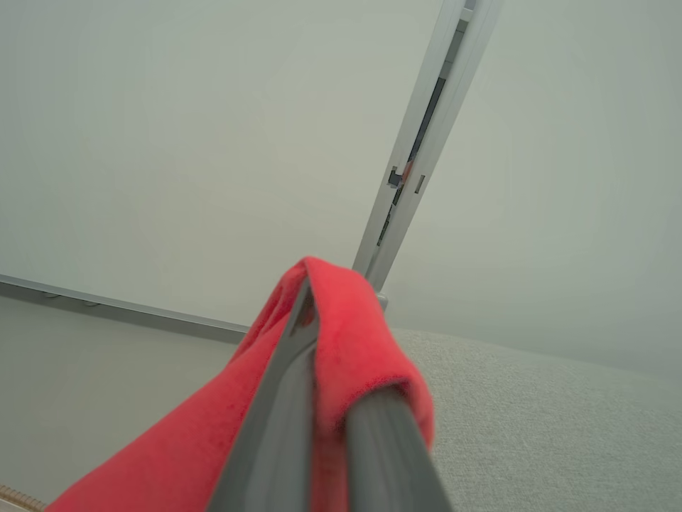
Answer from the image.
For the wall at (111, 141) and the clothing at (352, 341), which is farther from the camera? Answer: That's the wall.
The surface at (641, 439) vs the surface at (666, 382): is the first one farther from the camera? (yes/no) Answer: no
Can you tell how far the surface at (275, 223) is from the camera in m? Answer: Maybe 0.663 meters.
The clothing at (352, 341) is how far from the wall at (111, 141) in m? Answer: Best guess: 0.668 meters.
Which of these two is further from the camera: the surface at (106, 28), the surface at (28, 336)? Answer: the surface at (28, 336)
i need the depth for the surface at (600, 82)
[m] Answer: About 0.581 meters.
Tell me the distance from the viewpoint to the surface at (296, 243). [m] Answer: Roughly 0.685 meters from the viewpoint.
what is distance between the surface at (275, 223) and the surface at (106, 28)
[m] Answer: They're about 0.404 meters apart.
